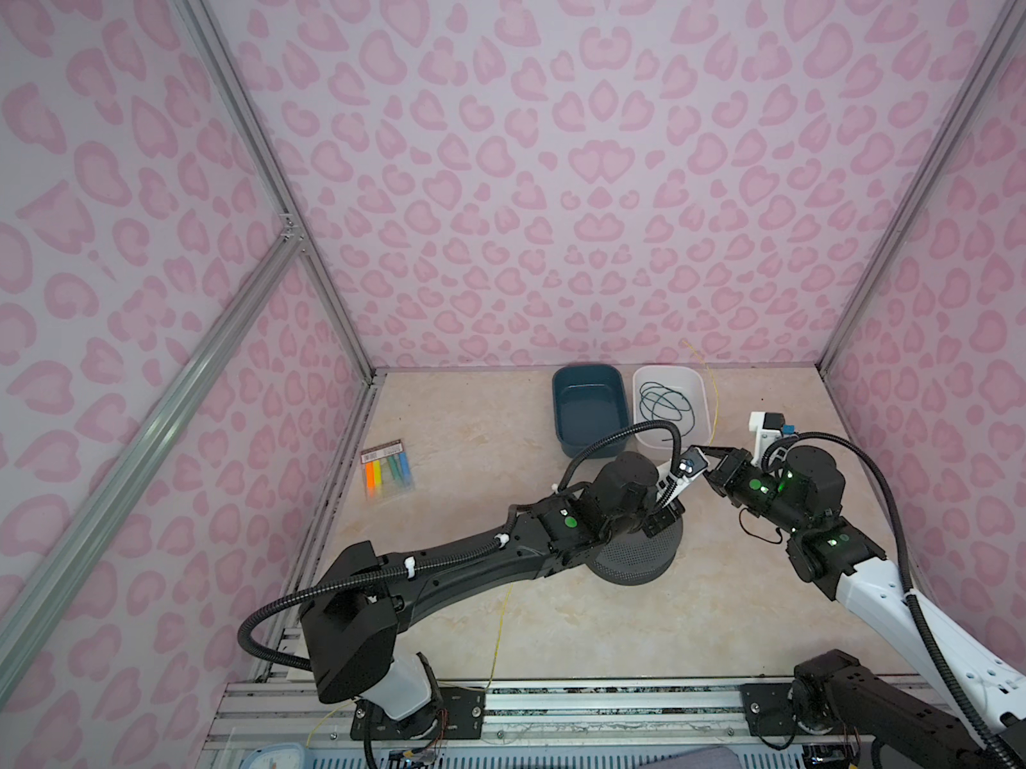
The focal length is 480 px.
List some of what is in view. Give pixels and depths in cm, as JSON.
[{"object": "dark teal plastic tray", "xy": [592, 400], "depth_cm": 117.1}]
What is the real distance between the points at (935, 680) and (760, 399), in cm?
76.8
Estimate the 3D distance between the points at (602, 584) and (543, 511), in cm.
38.6
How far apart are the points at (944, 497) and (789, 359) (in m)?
0.491
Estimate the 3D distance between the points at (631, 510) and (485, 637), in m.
0.430
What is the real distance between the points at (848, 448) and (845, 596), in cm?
23.6
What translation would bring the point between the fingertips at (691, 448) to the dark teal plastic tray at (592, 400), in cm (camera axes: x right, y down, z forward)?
-14.1, -8.6, 40.1
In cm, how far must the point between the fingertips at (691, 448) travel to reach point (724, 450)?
6.0
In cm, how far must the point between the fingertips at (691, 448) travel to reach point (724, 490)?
11.1
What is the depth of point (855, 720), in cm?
60.1
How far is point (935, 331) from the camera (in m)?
0.910
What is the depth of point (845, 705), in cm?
61.2
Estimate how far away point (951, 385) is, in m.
0.879
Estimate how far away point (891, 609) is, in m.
0.503
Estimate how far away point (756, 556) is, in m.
0.918
